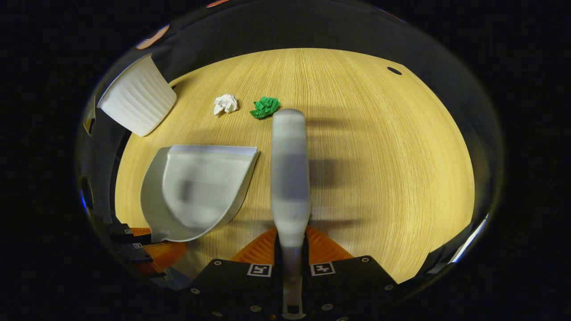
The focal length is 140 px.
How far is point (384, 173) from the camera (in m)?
0.158
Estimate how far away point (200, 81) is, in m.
0.314
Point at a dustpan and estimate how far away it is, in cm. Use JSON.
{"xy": [200, 187], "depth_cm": 18.0}
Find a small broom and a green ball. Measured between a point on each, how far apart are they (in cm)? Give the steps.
Small broom: pixel (290, 174), depth ≈ 11.1 cm
Green ball: pixel (265, 107), depth ≈ 19.5 cm
Offset in the image plane ≈ 10.9 cm
Depth offset = 19.5 - 11.1 = 8.4 cm
Distance = sqrt(offset in the image plane^2 + depth offset^2) = sqrt(10.9^2 + 8.4^2) = 13.8 cm
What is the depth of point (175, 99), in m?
0.284
